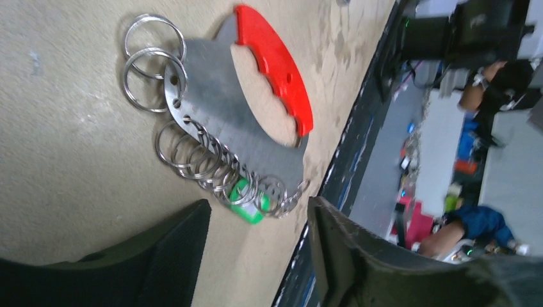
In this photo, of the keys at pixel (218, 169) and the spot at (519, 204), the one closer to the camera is the keys at pixel (218, 169).
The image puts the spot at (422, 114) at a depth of 0.854m.
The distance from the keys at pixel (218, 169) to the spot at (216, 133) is 0.023m.
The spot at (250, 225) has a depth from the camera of 0.196m.
